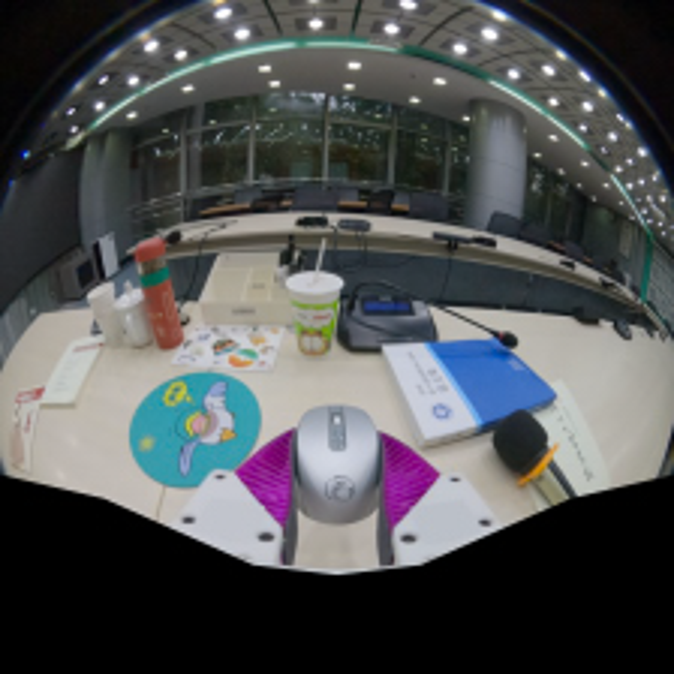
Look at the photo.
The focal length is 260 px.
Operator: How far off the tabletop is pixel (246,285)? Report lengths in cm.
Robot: It's 7 cm up.
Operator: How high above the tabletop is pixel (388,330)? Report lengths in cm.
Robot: It's 3 cm up.
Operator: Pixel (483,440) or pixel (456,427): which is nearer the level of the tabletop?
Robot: Pixel (483,440) is lower.
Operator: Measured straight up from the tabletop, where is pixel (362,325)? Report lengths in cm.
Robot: Its height is 4 cm.
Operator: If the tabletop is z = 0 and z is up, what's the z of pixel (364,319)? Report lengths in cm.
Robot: It's 4 cm up.
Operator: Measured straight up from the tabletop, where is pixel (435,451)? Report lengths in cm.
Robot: Its height is 0 cm.
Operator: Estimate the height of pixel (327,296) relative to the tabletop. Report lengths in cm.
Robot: Its height is 13 cm.
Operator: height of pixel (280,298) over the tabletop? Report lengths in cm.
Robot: Its height is 6 cm.
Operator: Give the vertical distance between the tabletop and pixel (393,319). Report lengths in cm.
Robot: It's 4 cm up.
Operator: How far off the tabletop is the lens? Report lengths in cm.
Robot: It's 30 cm up.
